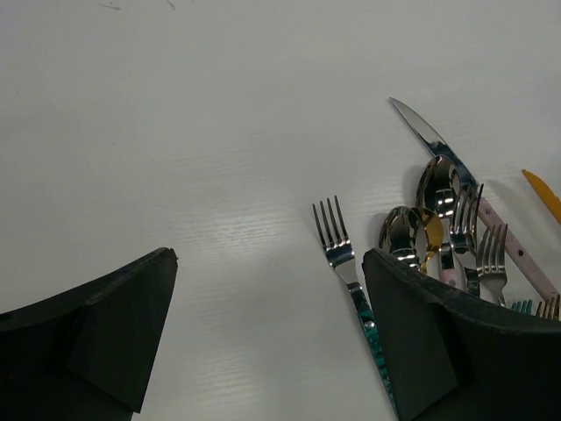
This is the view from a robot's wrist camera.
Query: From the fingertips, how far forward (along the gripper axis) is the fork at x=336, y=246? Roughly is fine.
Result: Approx. 0.08 m.
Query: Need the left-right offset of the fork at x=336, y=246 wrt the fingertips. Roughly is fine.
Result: Right: 0.05 m.
